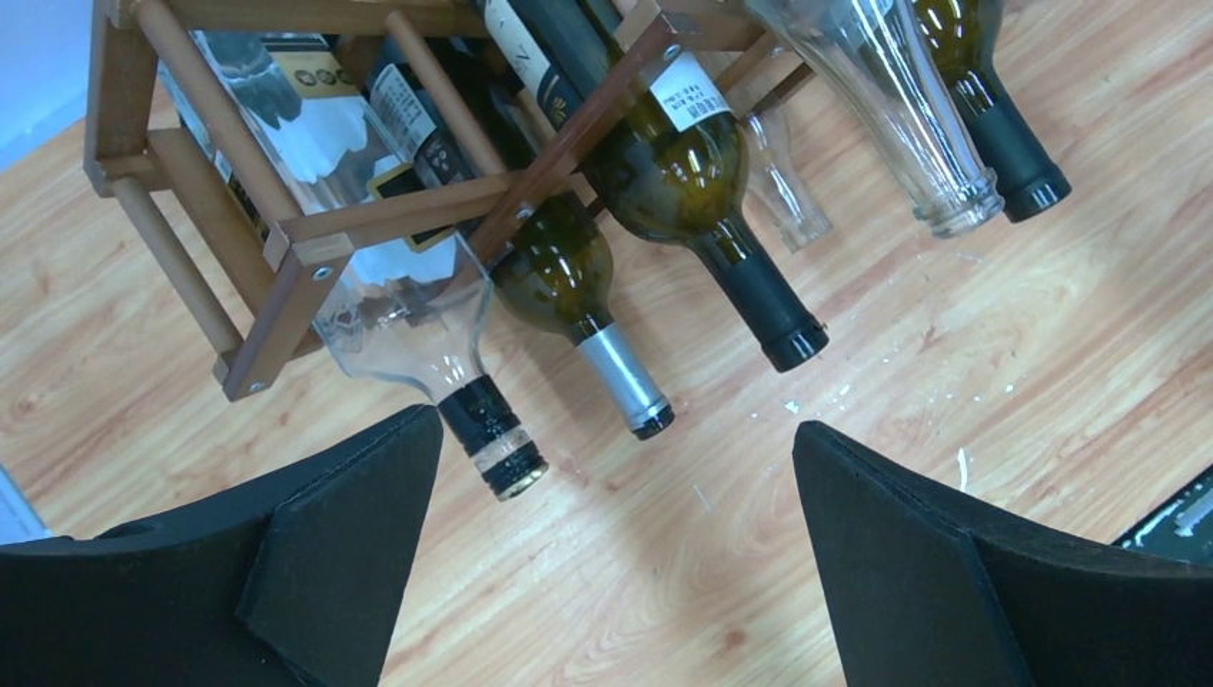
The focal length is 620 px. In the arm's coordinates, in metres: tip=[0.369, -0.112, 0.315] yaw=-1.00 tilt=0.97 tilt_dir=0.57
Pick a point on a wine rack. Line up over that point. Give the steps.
Wine rack: pixel (140, 161)
Spot straight below the gripper: (613, 414)
Error right in the image: about -0.224 m
Error up in the image: about 0.113 m
Image right, in the arm's axes = (cos(yaw), sin(yaw)) = (cos(-1.00), sin(-1.00)) = (0.540, -0.841)
Image up, in the arm's axes = (-sin(yaw), cos(yaw)) = (0.841, 0.540)
Move = error right * image right + error up * image up = -0.224 * (0.540, -0.841) + 0.113 * (0.841, 0.540) = (-0.026, 0.249) m
Goal = tip + move = (0.369, -0.112) + (-0.026, 0.249) = (0.343, 0.137) m
Distance to move = sqrt((-0.026)^2 + 0.249^2) = 0.250 m
Lined up before the move (within 0.02 m)? 0.250 >= 0.02, so no
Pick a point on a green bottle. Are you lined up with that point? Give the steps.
Green bottle: pixel (961, 39)
Spot straight below the gripper: (613, 414)
Error right in the image: about 0.161 m
Error up in the image: about 0.182 m
Image right, in the arm's axes = (cos(yaw), sin(yaw)) = (cos(-1.00), sin(-1.00)) = (0.540, -0.841)
Image up, in the arm's axes = (-sin(yaw), cos(yaw)) = (0.841, 0.540)
Move = error right * image right + error up * image up = 0.161 * (0.540, -0.841) + 0.182 * (0.841, 0.540) = (0.240, -0.037) m
Goal = tip + move = (0.369, -0.112) + (0.240, -0.037) = (0.609, -0.149) m
Distance to move = sqrt(0.240^2 + (-0.037)^2) = 0.243 m
Lined up (within 0.02 m)? 0.243 >= 0.02, so no
